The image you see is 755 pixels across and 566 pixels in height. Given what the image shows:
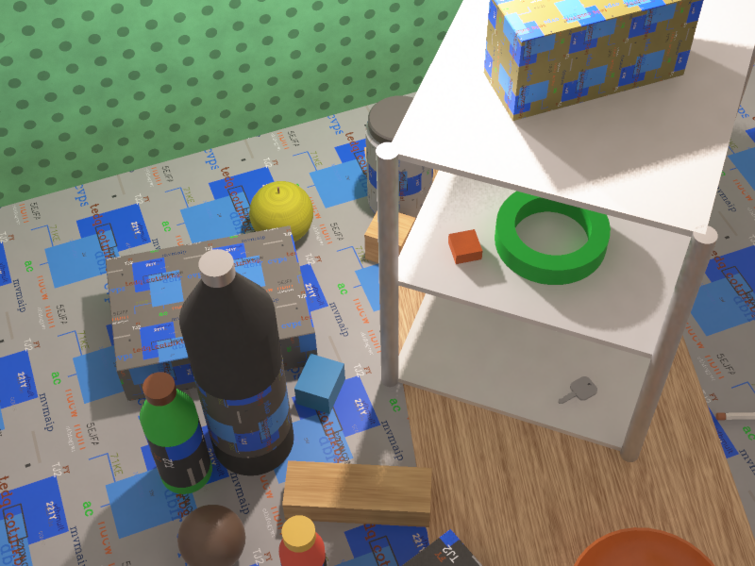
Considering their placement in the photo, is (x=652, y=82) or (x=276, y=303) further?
(x=276, y=303)

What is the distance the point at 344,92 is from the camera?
160.1 centimetres

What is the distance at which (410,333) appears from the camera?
1.282 m

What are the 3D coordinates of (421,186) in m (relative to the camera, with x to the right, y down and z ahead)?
(0.053, -0.116, 1.345)

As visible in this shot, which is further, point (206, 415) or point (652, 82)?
point (206, 415)

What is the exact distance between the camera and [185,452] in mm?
1109

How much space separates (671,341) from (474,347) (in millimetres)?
307

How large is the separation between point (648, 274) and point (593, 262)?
61mm

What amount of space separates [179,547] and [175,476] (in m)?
0.080

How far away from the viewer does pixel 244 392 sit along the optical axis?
3.458 ft

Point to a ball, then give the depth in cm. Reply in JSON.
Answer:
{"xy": [211, 537], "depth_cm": 107.6}

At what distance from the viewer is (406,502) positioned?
1.126 meters

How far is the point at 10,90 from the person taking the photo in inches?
54.63

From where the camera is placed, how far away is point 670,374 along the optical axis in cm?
125.3

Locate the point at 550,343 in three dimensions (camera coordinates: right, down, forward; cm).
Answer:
(19.7, 6.9, 127.1)

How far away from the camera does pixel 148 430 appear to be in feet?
3.541

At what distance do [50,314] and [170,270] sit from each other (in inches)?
6.44

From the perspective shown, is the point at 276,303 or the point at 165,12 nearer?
the point at 276,303

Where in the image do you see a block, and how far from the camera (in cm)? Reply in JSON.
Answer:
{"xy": [358, 493], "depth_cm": 113.3}
